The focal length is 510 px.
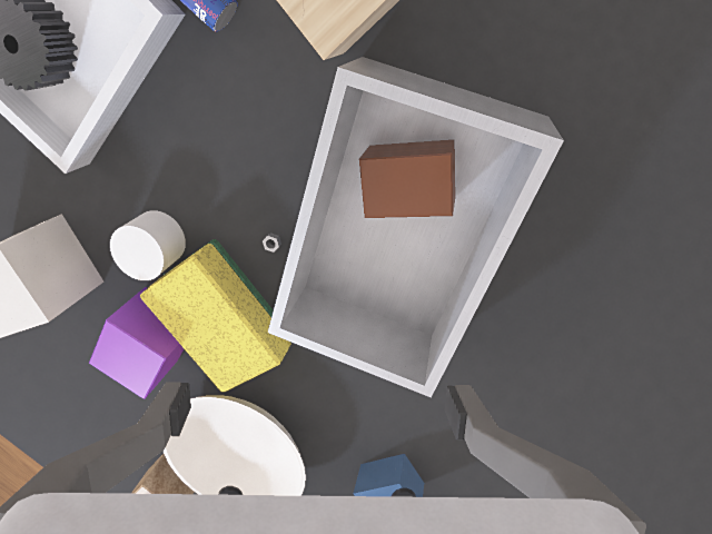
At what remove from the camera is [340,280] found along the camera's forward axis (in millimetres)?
311

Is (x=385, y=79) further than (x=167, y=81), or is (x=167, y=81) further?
(x=167, y=81)

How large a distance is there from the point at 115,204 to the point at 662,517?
0.408 metres

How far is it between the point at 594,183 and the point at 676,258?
58mm

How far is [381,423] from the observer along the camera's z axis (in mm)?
358

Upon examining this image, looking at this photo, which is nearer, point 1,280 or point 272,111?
point 272,111

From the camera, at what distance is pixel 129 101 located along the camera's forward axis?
29.1cm

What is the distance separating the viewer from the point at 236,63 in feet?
0.882

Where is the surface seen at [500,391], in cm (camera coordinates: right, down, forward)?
(8.9, 7.7, 32.5)

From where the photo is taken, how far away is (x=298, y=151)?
28.3cm

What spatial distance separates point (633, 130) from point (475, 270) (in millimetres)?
96

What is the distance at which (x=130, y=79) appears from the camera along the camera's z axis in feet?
0.883

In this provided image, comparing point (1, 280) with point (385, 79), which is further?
point (1, 280)

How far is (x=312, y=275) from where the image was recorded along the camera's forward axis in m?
0.313

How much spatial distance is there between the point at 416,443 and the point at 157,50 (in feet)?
0.975

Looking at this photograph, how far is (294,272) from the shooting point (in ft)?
0.846

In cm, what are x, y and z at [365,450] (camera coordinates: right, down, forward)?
(0.6, 13.4, 37.3)
